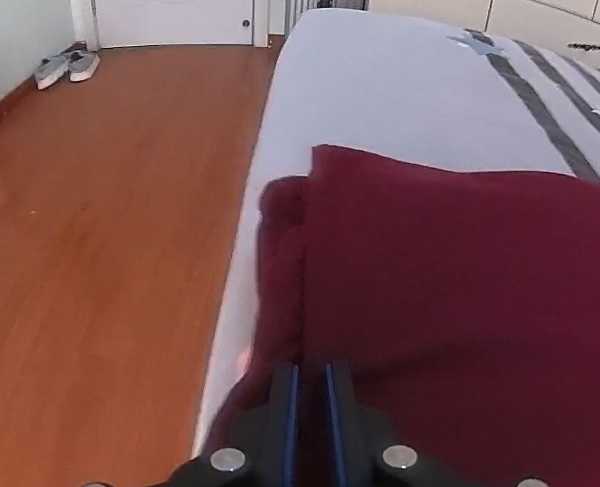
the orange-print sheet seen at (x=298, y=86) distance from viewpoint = not visible
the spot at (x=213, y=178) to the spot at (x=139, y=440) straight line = 745 mm
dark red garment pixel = (x=496, y=291)
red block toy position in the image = not in this picture
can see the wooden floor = true
